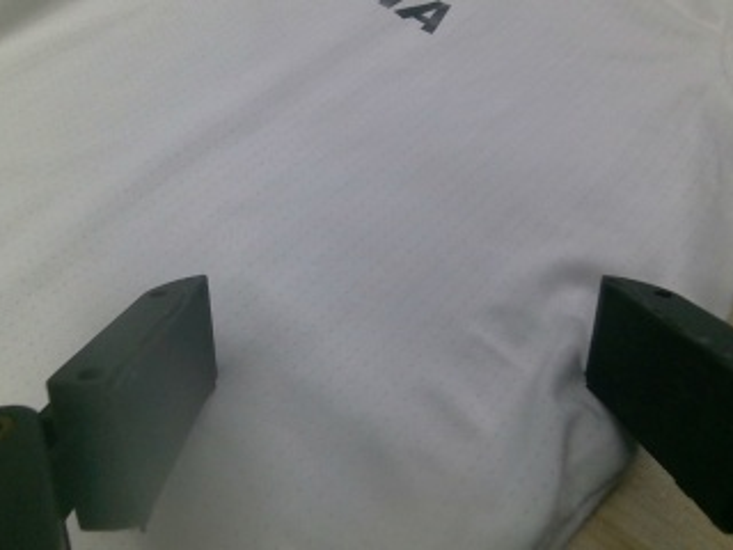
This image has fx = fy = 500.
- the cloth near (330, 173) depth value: 5 inches.
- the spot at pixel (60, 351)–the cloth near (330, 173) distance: 3 inches.
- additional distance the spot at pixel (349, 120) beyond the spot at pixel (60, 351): 2 inches.
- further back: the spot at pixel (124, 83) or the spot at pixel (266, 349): The spot at pixel (124, 83).
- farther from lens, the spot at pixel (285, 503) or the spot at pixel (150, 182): The spot at pixel (150, 182).
